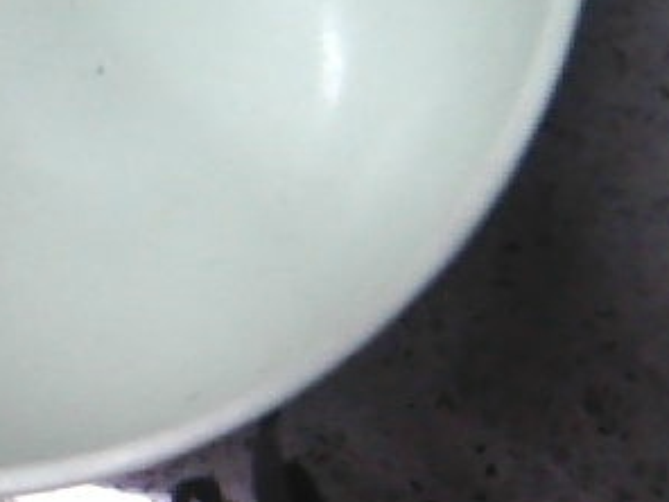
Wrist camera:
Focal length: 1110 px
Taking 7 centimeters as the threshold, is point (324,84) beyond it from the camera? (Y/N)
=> Y
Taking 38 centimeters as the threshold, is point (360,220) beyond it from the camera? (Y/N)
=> N
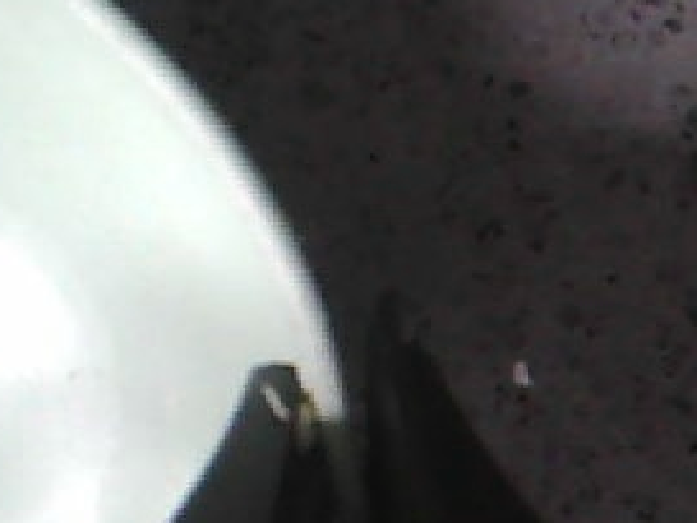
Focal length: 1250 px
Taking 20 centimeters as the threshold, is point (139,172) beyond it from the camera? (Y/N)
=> N
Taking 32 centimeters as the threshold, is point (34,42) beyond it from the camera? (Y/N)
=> N
